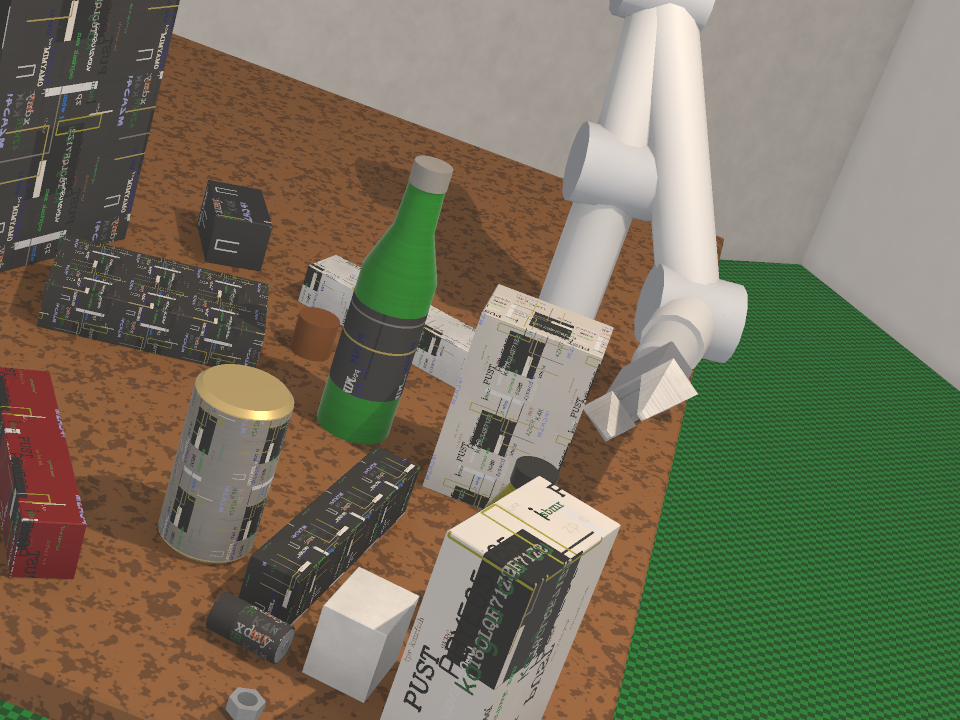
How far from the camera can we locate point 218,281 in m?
1.394

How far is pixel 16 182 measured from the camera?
52.74 inches

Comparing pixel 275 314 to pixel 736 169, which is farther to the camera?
pixel 736 169

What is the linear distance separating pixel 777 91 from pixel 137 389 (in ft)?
11.461

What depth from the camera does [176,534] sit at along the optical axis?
1.103 meters

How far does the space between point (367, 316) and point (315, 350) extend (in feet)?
0.498

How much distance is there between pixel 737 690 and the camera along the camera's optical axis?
288.1 centimetres

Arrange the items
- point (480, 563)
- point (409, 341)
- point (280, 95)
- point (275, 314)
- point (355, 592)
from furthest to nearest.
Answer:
1. point (280, 95)
2. point (275, 314)
3. point (409, 341)
4. point (355, 592)
5. point (480, 563)

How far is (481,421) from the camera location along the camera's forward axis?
4.100 ft

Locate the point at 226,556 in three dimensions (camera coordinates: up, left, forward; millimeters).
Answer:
(-131, 170, 1109)

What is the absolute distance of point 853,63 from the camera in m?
4.597

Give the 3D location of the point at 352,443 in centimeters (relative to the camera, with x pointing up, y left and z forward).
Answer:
(-6.6, 10.1, 130.8)

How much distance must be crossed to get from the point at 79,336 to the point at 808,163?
3663 mm

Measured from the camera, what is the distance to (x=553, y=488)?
1.006 meters

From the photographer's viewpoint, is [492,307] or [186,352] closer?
[492,307]

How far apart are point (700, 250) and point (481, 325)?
292 millimetres

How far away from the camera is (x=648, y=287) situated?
146.0cm
